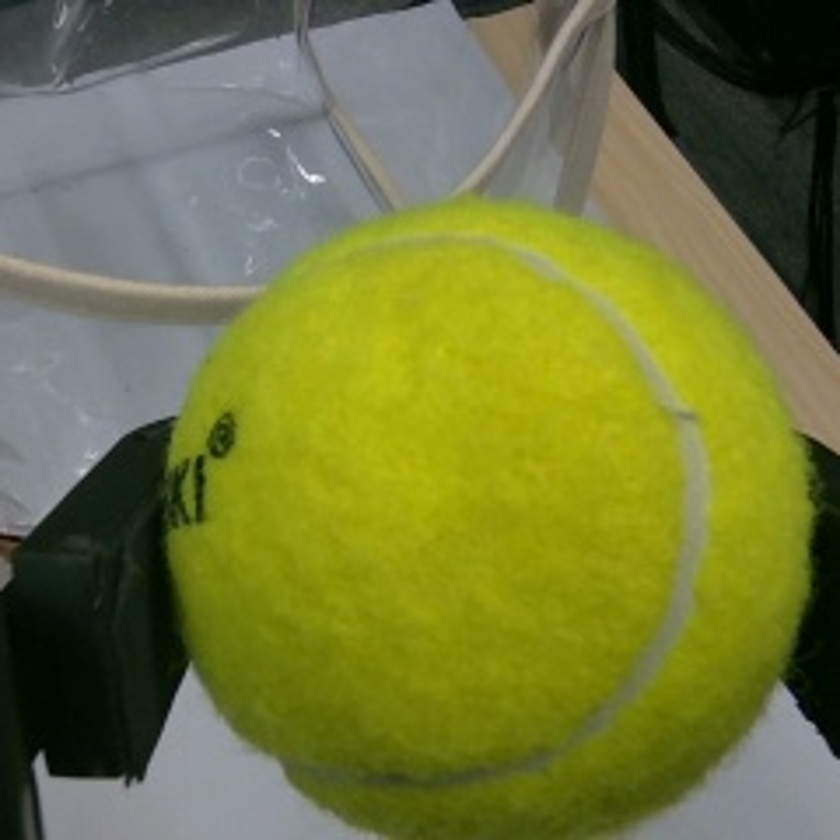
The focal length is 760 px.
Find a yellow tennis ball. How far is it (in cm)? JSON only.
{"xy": [481, 526], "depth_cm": 6.1}
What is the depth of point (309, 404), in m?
0.065
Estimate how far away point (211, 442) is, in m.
0.071
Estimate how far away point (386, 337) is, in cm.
6.5
